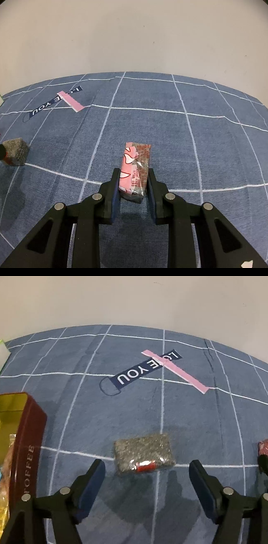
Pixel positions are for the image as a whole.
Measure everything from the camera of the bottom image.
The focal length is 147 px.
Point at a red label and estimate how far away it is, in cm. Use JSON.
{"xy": [146, 467], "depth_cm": 13.8}
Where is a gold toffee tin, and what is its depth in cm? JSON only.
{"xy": [30, 428], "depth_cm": 13.6}
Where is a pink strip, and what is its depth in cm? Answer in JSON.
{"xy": [181, 372], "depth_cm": 23.6}
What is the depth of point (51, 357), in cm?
23.4
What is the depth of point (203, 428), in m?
0.19
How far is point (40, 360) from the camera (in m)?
0.23
